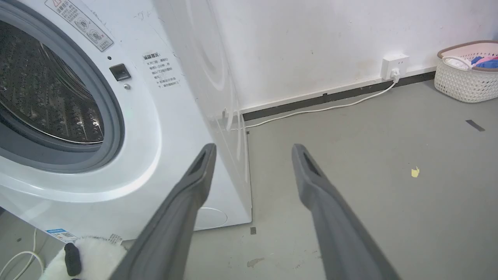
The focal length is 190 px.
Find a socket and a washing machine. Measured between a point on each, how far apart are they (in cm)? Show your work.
Socket: at (395, 60), depth ≈ 82.3 cm
Washing machine: at (118, 90), depth ≈ 30.3 cm
Gap in the image plane ≈ 90.0 cm
Depth gap = 82.3 - 30.3 = 52.0 cm
Straight-line distance = √(gap in the image plane² + depth gap²) = √(90.0² + 52.0²) = 103.9 cm
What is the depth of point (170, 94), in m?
0.289
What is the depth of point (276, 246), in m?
0.518
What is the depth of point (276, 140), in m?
0.834
